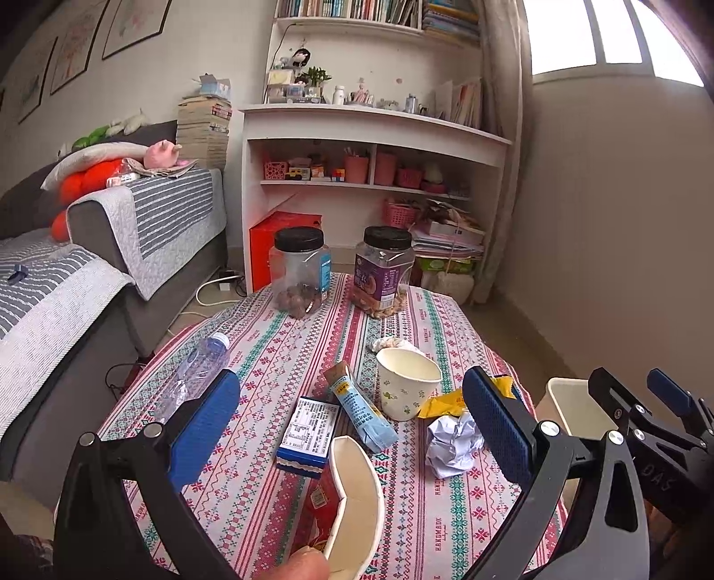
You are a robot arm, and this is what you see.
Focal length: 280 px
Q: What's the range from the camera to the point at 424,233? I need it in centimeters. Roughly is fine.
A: Depth: 106 cm.
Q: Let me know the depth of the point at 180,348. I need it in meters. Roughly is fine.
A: Close to 0.41 m.
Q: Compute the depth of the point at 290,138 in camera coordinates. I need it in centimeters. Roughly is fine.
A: 81 cm from the camera.
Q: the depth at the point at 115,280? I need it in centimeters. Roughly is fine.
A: 45 cm from the camera.
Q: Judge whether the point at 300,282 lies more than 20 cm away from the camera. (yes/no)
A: Yes
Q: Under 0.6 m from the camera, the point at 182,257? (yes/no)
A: No
